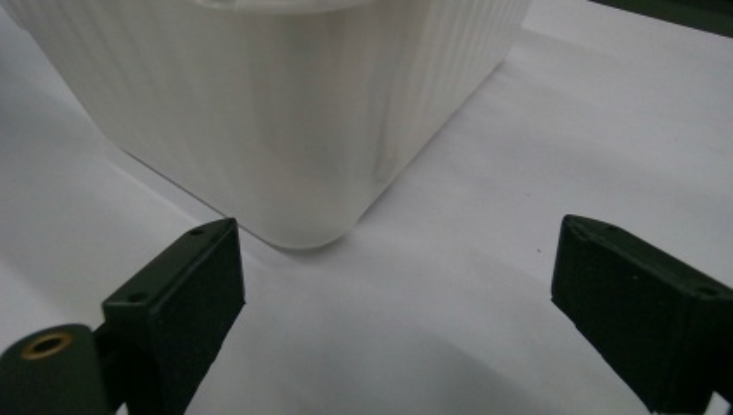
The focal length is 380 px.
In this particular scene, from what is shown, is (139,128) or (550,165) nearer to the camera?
(139,128)

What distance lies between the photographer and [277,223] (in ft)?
0.407

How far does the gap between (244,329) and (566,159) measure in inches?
6.68

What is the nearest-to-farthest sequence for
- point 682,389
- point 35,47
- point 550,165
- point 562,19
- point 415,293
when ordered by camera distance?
point 682,389
point 415,293
point 550,165
point 35,47
point 562,19

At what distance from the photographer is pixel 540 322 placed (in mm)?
132

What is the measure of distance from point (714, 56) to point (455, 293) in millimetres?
305

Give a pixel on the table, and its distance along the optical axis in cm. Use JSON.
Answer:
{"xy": [483, 199], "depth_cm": 16.8}

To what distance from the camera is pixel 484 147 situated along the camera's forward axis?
7.54 inches

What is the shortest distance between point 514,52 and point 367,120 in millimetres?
204

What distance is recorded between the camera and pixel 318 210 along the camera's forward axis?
119mm

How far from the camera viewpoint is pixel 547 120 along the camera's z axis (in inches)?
8.30

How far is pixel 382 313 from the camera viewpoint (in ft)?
0.425

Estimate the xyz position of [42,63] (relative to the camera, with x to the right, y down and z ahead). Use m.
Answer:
(-0.185, -0.083, 0.213)

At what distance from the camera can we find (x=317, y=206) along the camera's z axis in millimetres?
117

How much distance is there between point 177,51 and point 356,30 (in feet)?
0.138

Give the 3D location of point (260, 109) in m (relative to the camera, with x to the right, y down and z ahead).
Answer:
(-0.025, -0.023, 0.088)

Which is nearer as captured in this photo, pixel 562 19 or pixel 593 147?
pixel 593 147

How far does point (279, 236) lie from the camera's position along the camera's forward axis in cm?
13.0
